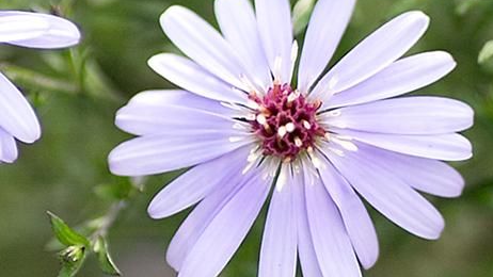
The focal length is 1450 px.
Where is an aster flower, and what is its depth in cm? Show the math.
Pixel: (291, 141)
Opposite edges: (118, 125), (467, 147)
Size in the image = sqrt((467 - 118)^2 + (147 - 125)^2) = 350 px
Real size ≈ 3.3 cm
Distance = focal length * real size / size in the image = 1450 * 3.3 / 350 = 13.7 cm
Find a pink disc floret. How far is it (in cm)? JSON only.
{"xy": [285, 121], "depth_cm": 14.3}
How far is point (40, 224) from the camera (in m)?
0.202
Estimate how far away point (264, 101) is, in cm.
14.3
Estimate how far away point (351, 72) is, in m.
0.138
